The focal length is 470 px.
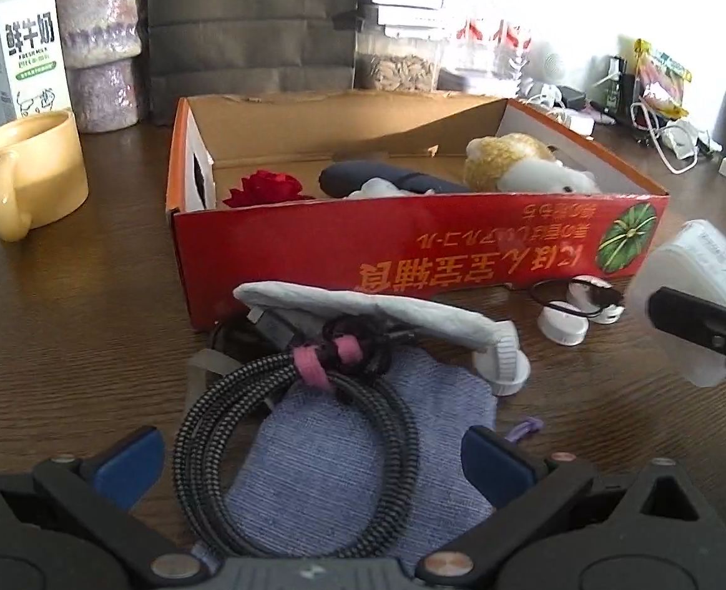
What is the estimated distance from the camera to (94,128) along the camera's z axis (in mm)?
493

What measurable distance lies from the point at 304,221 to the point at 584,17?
2.675 ft

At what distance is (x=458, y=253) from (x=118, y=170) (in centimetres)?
34.2

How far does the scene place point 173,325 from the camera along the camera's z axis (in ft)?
0.779

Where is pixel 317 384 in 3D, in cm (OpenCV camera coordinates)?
(-1.7, 3.4, 17.6)

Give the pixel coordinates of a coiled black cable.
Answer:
(292,448)

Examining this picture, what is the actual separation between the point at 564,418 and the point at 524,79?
0.676 m

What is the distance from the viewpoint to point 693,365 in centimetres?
16.8

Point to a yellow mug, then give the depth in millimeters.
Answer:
[33, 180], 283 millimeters

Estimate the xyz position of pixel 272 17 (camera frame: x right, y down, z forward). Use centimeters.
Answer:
(-10.1, -33.8, 48.7)

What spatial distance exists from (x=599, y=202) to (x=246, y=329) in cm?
21.9

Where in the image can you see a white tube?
(427,316)

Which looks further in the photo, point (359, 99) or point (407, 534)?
point (359, 99)

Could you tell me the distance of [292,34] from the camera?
50.5 centimetres

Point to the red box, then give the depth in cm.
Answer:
[411, 255], 24.1 cm

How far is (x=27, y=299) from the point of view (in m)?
0.241

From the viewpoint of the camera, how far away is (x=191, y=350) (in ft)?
0.735

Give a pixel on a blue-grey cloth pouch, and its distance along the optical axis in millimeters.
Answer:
[367, 473], 157 millimeters

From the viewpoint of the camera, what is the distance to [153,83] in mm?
488

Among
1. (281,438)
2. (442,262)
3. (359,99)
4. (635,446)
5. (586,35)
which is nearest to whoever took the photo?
(281,438)

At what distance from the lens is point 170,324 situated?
23.7 centimetres
